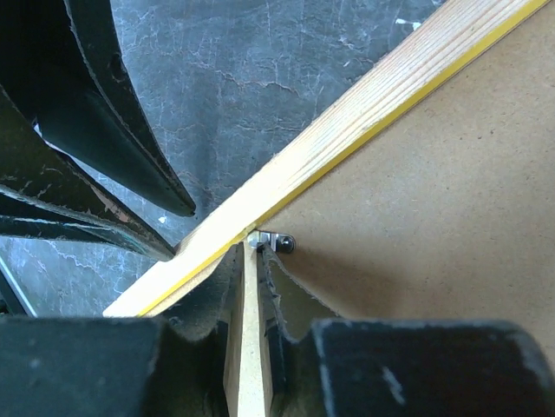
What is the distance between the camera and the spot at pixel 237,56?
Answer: Around 17.1 cm.
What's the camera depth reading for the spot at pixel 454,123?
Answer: Around 11.3 cm.
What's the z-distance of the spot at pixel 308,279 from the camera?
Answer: Around 14.4 cm.
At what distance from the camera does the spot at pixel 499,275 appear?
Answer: Around 10.9 cm.
